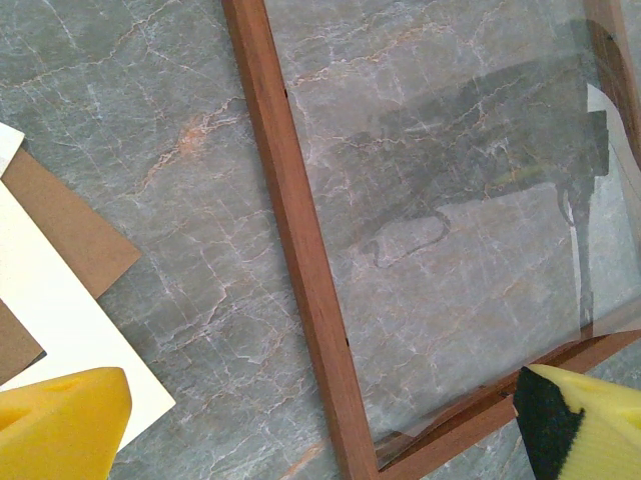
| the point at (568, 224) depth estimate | 0.303 m |
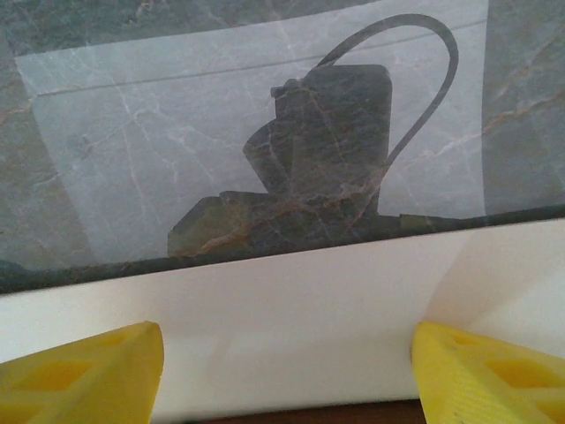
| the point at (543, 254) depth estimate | 0.086 m |
